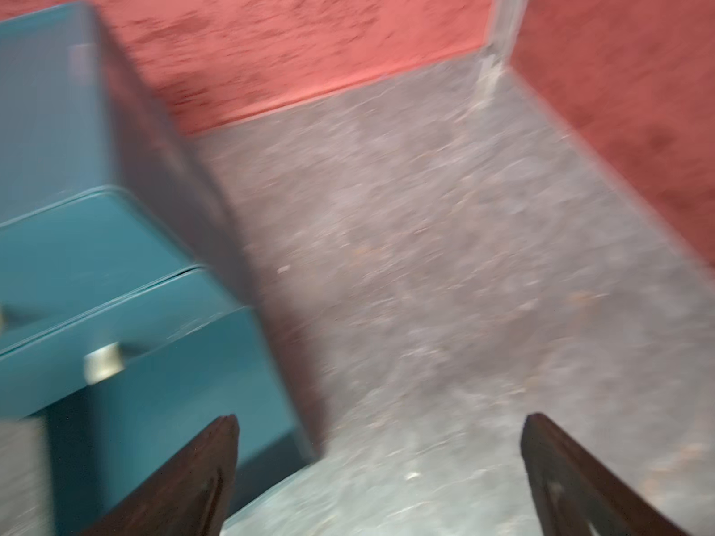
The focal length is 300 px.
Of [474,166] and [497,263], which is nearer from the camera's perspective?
[497,263]

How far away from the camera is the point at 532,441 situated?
3.48 inches

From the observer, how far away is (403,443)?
28.4 cm

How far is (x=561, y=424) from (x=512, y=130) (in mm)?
381

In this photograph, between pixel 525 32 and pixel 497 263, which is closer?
pixel 497 263

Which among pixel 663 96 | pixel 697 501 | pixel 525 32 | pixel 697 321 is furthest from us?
pixel 525 32

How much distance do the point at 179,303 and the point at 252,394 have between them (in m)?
0.126

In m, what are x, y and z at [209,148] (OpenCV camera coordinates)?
(-0.231, -0.176, 0.487)

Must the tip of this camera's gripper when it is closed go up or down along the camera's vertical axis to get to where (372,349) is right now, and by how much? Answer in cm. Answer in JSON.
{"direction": "down", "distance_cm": 3.3}

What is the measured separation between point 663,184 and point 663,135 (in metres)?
0.062

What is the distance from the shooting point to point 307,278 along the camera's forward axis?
370 mm

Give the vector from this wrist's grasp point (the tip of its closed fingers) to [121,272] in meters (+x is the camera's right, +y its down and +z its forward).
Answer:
(-0.148, -0.047, 0.095)

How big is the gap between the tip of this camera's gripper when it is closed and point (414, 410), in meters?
0.221

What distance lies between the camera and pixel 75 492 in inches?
10.34

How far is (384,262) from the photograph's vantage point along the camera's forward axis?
370 mm

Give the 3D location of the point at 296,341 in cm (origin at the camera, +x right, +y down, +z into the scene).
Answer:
(-6.6, 7.6, 33.7)

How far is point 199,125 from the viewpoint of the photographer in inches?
20.90

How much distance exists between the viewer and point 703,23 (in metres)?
0.301

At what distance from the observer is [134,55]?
43.0cm

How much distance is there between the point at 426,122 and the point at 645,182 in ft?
1.078

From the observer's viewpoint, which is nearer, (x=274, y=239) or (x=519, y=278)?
(x=519, y=278)

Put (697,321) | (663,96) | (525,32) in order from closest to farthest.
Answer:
(697,321)
(663,96)
(525,32)

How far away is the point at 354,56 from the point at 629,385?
58.3 centimetres

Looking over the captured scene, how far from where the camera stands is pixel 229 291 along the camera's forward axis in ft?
0.836

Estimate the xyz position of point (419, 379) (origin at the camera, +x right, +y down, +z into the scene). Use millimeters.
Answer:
(64, 107, 307)

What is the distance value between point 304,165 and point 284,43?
0.623ft

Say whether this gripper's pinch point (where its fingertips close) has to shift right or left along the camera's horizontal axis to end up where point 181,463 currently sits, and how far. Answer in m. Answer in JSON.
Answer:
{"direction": "left", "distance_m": 0.049}
